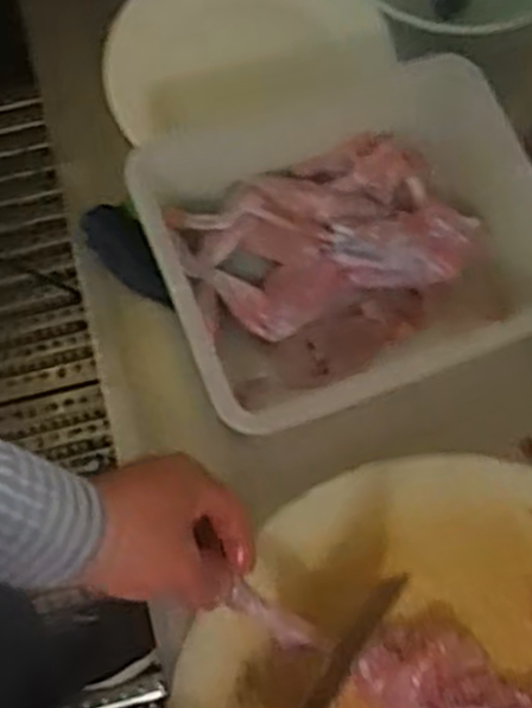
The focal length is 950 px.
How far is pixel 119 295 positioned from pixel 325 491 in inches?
8.71

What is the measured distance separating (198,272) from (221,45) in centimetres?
22.8

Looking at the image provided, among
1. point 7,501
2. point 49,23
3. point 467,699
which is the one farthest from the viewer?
point 49,23

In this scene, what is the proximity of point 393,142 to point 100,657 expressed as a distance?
3.025 feet

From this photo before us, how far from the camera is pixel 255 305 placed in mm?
718

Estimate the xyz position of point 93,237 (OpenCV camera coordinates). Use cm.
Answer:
(-13.7, -9.2, 74.6)

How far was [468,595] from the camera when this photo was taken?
675 mm

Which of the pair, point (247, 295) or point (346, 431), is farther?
point (346, 431)

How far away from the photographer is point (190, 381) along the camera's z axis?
77.0cm

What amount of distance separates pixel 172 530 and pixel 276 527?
0.141 m

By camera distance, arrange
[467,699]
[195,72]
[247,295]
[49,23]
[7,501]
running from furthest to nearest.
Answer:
[49,23] > [195,72] > [247,295] > [467,699] > [7,501]

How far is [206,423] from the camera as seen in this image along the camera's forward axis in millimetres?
779

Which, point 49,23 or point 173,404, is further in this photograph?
point 49,23

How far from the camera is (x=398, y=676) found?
2.089ft

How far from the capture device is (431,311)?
29.15 inches

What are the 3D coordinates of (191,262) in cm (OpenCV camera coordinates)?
(-5.6, -6.9, 71.2)

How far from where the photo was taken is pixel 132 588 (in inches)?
21.48

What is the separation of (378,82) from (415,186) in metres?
0.088

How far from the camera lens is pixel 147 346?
0.759 metres

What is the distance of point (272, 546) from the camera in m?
0.669

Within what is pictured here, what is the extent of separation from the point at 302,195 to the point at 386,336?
124 mm

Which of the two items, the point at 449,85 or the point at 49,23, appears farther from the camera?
the point at 49,23

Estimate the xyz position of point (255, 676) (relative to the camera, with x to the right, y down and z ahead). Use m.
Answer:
(-0.008, 0.206, 0.643)
